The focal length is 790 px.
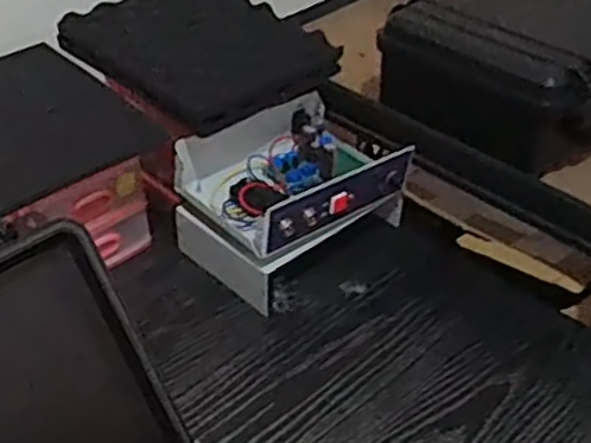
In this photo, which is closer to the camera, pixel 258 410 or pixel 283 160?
pixel 258 410

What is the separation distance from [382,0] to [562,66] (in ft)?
1.50

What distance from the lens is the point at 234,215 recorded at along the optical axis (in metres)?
0.77

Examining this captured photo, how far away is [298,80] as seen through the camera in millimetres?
839

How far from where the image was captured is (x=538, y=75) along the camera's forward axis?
76.3cm

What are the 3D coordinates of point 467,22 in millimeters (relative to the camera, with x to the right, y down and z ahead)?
(172, -200, 826)

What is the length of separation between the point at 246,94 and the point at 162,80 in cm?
8.3

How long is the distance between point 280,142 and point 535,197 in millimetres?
266

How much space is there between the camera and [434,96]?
879 millimetres

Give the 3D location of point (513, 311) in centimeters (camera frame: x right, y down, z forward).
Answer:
(23.0, 9.6, 86.1)

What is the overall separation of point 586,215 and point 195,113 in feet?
1.26

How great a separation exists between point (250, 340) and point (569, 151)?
1.233ft

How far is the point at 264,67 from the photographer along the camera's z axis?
81.6 centimetres

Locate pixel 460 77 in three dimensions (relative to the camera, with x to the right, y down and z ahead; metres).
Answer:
(0.167, -0.147, 0.835)

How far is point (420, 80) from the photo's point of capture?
879mm

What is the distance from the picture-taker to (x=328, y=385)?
0.73 m

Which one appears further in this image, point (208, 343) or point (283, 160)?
point (283, 160)

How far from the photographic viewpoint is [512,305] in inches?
33.95

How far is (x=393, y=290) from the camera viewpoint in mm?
800

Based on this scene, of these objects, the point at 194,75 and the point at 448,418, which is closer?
the point at 448,418

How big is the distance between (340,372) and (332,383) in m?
0.01
